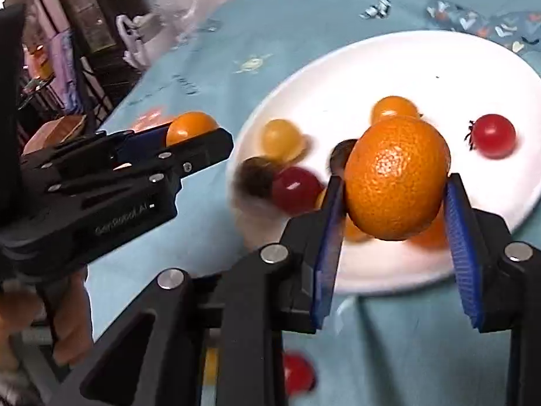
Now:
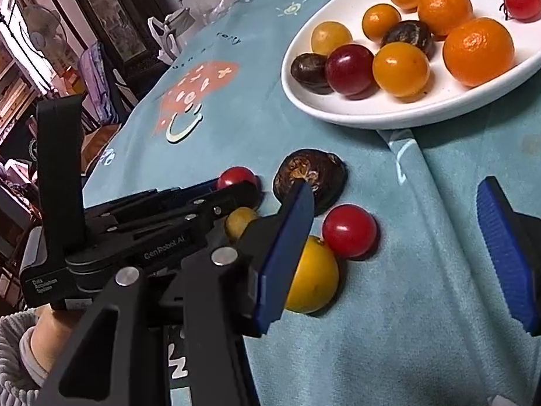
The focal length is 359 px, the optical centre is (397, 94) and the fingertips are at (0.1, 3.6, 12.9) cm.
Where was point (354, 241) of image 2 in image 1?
[293, 380]
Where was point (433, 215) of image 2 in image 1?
[362, 376]
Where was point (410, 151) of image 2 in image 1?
[349, 311]
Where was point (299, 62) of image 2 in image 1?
[247, 164]
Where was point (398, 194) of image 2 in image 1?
[333, 344]
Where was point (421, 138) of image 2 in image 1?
[362, 299]
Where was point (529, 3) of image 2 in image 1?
[498, 140]
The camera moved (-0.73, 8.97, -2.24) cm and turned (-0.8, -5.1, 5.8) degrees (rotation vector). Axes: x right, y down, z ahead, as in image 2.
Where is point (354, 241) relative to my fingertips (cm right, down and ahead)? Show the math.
In image 1: (293, 380)
Lens distortion: too large to triangulate
Depth by eye ≈ 16.8 cm
Right of the camera ≈ -2.2 cm
Down from the camera ≈ 7.4 cm
From the fingertips = (right, down, depth) - fingertips = (-2.2, 7.4, 16.8) - (0.1, 3.6, 12.9) = (-2.3, 3.8, 3.9) cm
Would closing now pinch that exact spot? no
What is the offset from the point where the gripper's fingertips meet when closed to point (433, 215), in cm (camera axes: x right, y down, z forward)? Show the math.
In image 1: (362, 376)
Lens distortion: too large to triangulate
Depth by eye ≈ 17.5 cm
Right of the camera ≈ 1.8 cm
Down from the camera ≈ 6.2 cm
From the fingertips = (right, down, depth) - fingertips = (1.8, 6.2, 17.5) - (0.1, 3.6, 12.9) = (1.7, 2.6, 4.6) cm
Would closing now pinch that exact spot? no
